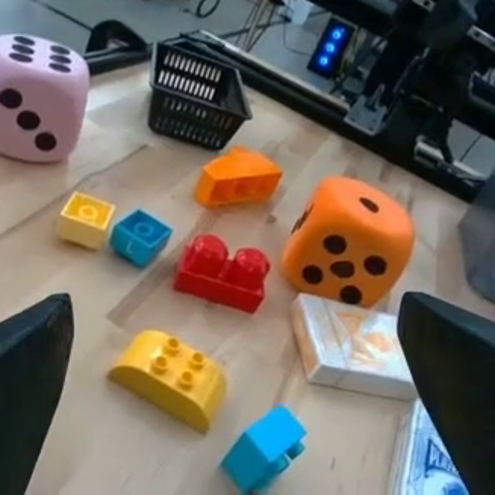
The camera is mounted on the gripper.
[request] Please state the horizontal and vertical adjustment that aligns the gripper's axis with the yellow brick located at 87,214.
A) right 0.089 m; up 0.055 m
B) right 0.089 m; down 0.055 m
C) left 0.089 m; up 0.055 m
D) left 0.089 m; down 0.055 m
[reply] D
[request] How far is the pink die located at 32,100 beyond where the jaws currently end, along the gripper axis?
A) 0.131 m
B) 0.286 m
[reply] B
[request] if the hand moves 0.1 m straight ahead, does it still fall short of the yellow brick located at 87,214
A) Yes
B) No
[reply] A
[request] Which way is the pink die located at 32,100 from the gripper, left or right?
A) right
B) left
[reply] B
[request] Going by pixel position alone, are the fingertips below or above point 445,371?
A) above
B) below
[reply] A
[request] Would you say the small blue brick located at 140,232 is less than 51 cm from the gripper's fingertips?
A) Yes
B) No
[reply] A
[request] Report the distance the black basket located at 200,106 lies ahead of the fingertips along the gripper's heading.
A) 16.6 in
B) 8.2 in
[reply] A
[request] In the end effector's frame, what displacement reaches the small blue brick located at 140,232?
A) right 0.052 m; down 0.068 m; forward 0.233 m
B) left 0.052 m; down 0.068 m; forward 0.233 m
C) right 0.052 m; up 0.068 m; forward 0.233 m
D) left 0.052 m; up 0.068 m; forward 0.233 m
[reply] B
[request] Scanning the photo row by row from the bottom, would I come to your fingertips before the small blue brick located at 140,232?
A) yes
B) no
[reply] A
